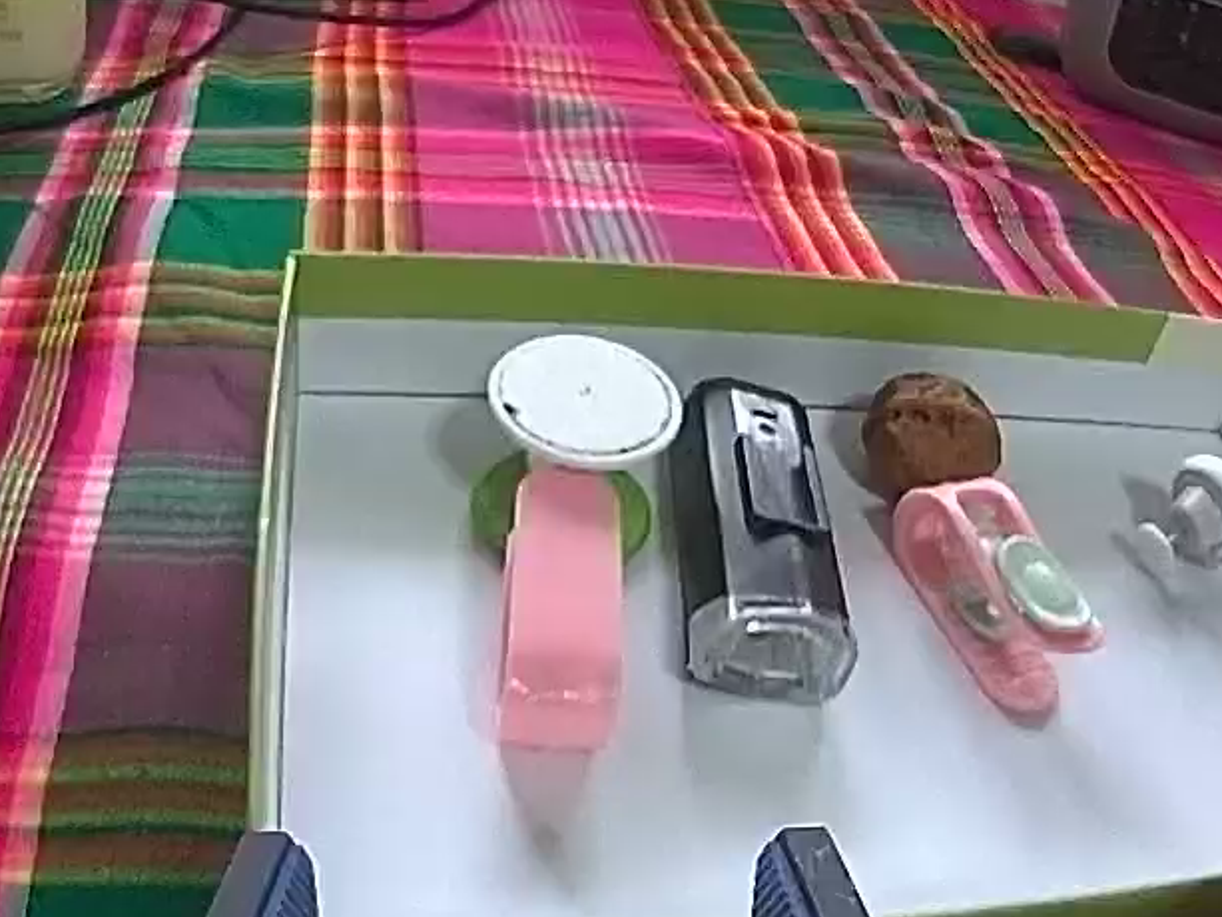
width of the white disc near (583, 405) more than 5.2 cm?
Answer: No.
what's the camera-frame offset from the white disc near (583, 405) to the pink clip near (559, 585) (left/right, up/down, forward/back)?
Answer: Left by 0.5 cm, then down by 3.1 cm, then back by 1.9 cm.
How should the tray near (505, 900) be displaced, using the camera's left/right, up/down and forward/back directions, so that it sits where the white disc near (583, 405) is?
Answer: Right by 1.3 cm, then up by 7.8 cm, then forward by 3.3 cm.
